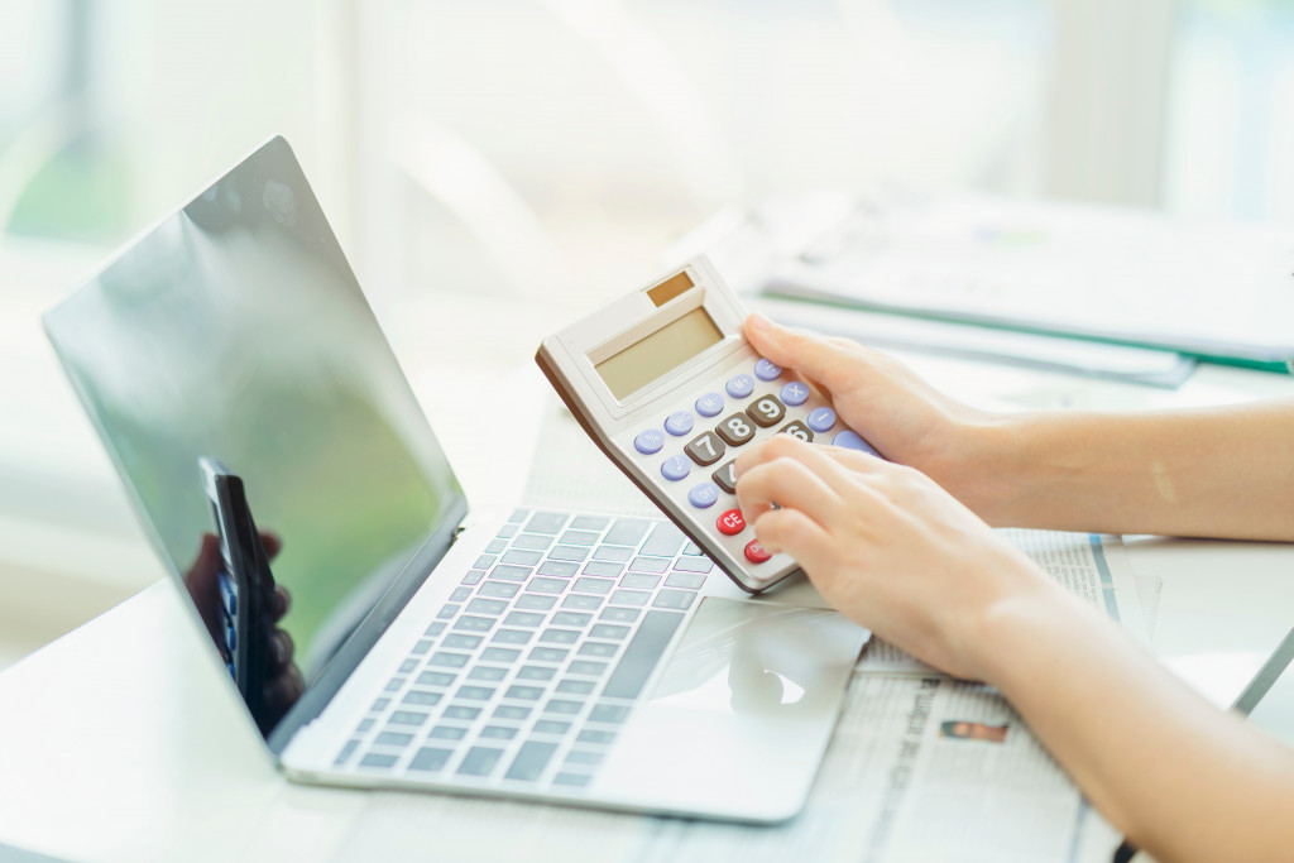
how far between the keyboard key @ column 642, row 653 and the laptop keyboard @ column 535, row 655
[metres] No need to be exact.
Answer:
Around 0.04 m, point to point.
Guess how far the silver laptop lid @ column 263, row 432 is from the lens. [metres] No need to be exact.
Answer:
Depth: 0.74 m.
So how far is the silver laptop lid @ column 263, row 432 from the calculator @ column 689, row 408? [metres] No need to be exact.
Answer:
Around 0.20 m, point to point.
